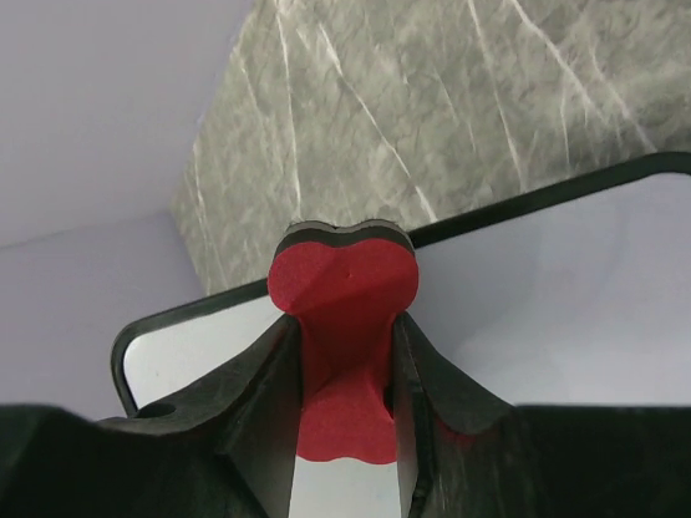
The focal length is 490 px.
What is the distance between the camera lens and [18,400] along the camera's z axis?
0.562 metres

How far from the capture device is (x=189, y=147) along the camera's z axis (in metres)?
0.511

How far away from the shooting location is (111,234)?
0.652 meters

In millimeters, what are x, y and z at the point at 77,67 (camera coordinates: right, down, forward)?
(-175, -125, 326)

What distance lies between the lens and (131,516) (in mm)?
46

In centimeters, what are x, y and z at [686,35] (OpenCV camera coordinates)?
(9.9, -6.5, 13.7)

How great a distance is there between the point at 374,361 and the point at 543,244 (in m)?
0.058

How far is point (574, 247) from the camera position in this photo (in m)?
0.134

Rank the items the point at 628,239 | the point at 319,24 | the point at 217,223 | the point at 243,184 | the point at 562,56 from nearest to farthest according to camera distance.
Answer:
the point at 628,239 < the point at 562,56 < the point at 319,24 < the point at 243,184 < the point at 217,223

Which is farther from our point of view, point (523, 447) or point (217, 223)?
point (217, 223)

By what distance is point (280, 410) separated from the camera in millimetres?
98

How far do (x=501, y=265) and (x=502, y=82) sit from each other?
0.090 metres

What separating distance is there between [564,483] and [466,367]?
0.126 m

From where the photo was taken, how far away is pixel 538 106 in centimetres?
18.2

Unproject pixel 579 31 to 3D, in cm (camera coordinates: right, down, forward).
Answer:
(7.9, -7.7, 16.2)

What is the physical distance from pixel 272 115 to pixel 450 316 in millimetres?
251

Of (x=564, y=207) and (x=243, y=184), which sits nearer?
(x=564, y=207)

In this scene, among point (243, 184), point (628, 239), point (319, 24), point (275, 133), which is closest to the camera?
point (628, 239)

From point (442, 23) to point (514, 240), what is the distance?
11.7 centimetres

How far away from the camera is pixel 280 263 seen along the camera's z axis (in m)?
0.129

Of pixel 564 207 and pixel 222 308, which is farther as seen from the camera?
pixel 222 308

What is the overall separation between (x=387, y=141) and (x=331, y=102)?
52mm

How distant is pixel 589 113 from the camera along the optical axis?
0.168 metres
